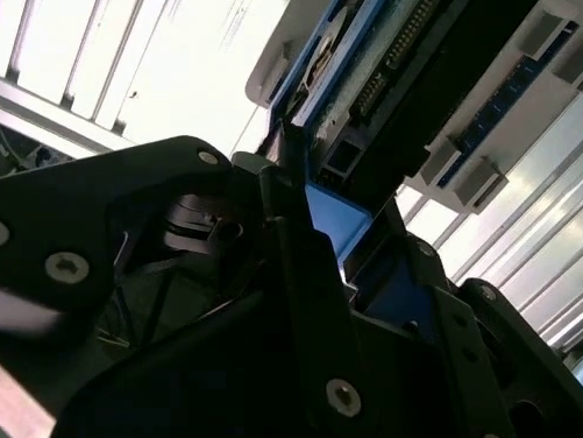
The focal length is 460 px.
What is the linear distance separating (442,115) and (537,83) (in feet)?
0.838

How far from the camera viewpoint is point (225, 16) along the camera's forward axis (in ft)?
1.005

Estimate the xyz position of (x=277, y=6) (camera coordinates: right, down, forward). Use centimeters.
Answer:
(-0.9, -14.2, 30.3)

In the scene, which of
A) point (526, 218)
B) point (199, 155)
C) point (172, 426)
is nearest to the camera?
point (172, 426)

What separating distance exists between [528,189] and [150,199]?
36.3 centimetres

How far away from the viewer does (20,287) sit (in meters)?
0.061

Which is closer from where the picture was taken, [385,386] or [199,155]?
[385,386]

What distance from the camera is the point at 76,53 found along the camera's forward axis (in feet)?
1.051

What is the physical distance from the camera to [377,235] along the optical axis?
0.441 feet

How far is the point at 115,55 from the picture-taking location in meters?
0.321

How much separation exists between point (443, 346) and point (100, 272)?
6.1 centimetres

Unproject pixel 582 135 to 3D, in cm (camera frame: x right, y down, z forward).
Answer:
(22.7, -6.5, 35.2)

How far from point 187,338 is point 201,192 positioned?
40 mm

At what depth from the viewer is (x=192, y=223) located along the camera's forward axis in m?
0.107

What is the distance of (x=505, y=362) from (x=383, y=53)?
80 mm

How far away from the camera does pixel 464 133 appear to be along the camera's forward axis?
13.23 inches

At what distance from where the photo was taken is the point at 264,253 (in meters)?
0.093

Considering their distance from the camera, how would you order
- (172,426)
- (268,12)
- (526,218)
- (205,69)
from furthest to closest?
1. (526,218)
2. (205,69)
3. (268,12)
4. (172,426)

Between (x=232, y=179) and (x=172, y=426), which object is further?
(x=232, y=179)

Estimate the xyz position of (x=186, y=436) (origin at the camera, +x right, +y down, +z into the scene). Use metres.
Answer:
(-0.013, 0.027, 0.059)

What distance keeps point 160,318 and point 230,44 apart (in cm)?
118.8

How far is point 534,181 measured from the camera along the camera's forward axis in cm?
37.3
